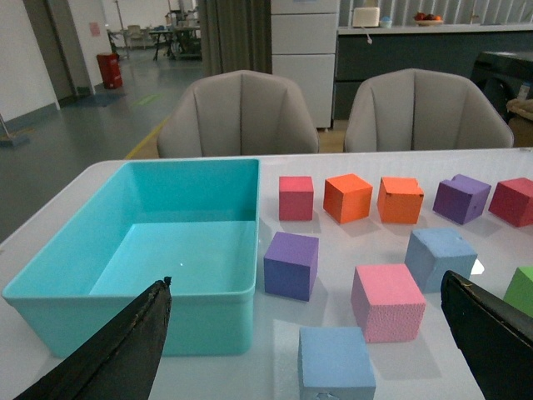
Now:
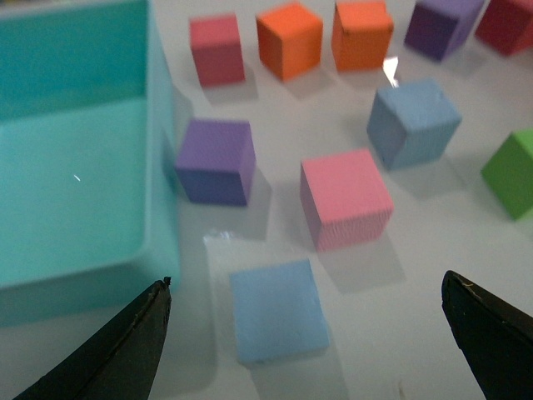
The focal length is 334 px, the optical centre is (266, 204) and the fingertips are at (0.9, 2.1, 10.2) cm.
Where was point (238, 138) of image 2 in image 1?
[311, 246]
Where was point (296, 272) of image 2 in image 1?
[351, 333]
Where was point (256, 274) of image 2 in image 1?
[319, 330]
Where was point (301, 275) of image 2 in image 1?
[355, 335]
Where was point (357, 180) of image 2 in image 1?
[397, 282]
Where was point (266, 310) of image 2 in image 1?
[326, 354]
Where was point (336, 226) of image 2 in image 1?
[381, 310]
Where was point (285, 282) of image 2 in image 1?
[342, 339]
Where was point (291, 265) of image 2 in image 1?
[347, 328]
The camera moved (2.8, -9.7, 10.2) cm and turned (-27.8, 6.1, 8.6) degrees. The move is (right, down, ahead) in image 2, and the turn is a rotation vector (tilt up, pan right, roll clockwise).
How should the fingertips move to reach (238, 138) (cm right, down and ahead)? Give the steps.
Same point in image 1: (311, 246)
Lens distortion: small
Corrected for the turn = (311, 246) rotated by (27.8, -6.1, -8.6) degrees = (270, 74)
Disparity in y = 74 - 138 = -64 px
Pixels from centre = 74 - 204 = -130 px
Depth = (focal length × move down - pixels from centre × move ahead) / disparity = (334 × (-9.7) - (-130) × 10.2) / (-64) = (-3239.8 - (-1326)) / (-64) = -1913.8 / (-64) = 29.9 cm
Right of the camera = (x - centre x) × depth / focal length = (238 - 266) × 29.9 / 334 = -2.5 cm
Down from the camera = (y - centre y) × depth / focal length = (138 - 204) × 29.9 / 334 = -5.9 cm
From the fingertips = (right, down, depth) - fingertips = (-2.5, -5.9, 29.9) - (0.9, 2.1, 10.2) = (-3.4, -8.0, 19.7) cm
Between the fingers? no
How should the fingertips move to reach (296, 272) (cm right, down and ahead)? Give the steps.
Same point in image 1: (351, 333)
Lens distortion: small
Corrected for the turn = (351, 333) rotated by (27.8, -6.1, -8.6) degrees = (315, 154)
Disparity in y = 154 - 272 = -118 px
Pixels from centre = 154 - 204 = -50 px
Depth = (focal length × move down - pixels from centre × move ahead) / disparity = (334 × (-9.7) - (-50) × 10.2) / (-118) = (-3239.8 - (-510)) / (-118) = -2729.8 / (-118) = 23.1 cm
Right of the camera = (x - centre x) × depth / focal length = (296 - 266) × 23.1 / 334 = 2.1 cm
Down from the camera = (y - centre y) × depth / focal length = (272 - 204) × 23.1 / 334 = 4.7 cm
From the fingertips = (right, down, depth) - fingertips = (2.1, 4.7, 23.1) - (0.9, 2.1, 10.2) = (1.2, 2.6, 12.9) cm
Between the fingers? no
